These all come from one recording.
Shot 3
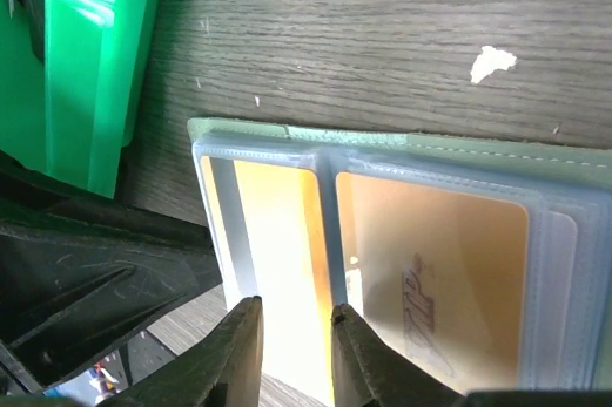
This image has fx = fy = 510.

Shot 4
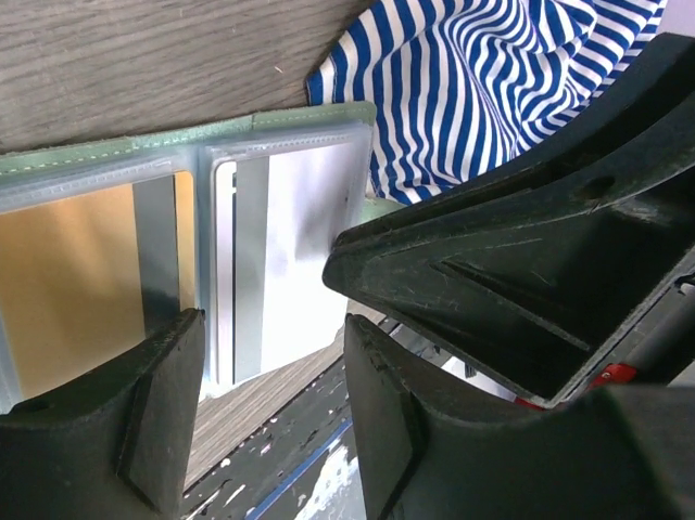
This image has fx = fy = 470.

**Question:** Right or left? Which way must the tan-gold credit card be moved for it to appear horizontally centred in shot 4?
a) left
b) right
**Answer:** b

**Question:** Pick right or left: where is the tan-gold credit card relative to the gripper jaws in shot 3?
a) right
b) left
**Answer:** a

